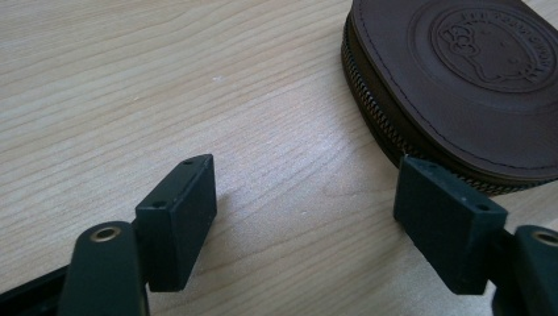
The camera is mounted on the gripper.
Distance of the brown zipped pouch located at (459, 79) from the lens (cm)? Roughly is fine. Close to 11 centimeters.
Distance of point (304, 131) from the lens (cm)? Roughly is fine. 13 centimeters or so.
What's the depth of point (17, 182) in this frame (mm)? Somewhere near 112 millimeters.
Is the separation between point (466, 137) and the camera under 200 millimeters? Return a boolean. True
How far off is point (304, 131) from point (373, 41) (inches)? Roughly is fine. The distance is about 2 inches.
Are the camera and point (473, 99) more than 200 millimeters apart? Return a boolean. False
